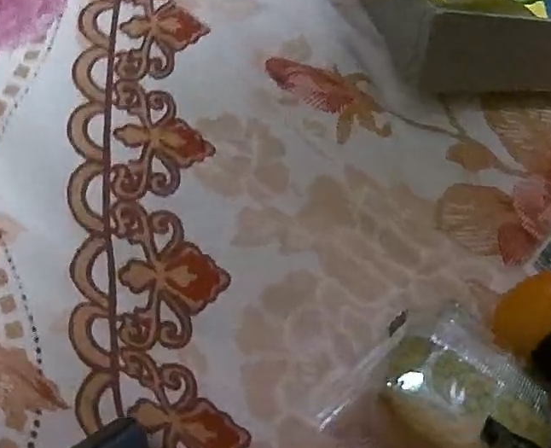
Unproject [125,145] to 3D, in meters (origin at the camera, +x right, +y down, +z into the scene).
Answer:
(-0.051, -0.027, 0.210)

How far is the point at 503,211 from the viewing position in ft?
0.751

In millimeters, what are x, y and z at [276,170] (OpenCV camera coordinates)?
(0, -18, 215)

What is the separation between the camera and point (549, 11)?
0.284 m

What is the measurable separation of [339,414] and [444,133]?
126 millimetres

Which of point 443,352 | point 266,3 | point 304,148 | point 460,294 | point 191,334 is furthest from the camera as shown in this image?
point 266,3

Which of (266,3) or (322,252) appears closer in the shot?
(322,252)

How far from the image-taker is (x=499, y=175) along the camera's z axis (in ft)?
0.784

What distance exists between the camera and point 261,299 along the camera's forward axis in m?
0.187

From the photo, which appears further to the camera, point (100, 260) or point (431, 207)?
point (431, 207)

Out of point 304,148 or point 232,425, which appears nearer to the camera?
point 232,425

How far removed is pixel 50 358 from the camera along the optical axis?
16.8 centimetres

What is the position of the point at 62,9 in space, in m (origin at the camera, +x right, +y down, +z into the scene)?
(-0.085, -0.084, 0.229)

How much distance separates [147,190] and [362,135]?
8.0 cm

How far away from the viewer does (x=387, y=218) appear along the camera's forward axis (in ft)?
0.699

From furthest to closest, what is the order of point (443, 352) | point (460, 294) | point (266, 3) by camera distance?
point (266, 3) > point (460, 294) > point (443, 352)

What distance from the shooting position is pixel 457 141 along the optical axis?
0.789ft

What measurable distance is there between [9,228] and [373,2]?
160mm

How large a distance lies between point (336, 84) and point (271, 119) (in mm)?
32

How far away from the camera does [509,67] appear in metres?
0.222

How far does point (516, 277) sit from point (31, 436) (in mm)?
164

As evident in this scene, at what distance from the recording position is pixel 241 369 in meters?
0.173

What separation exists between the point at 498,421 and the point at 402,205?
0.096 m
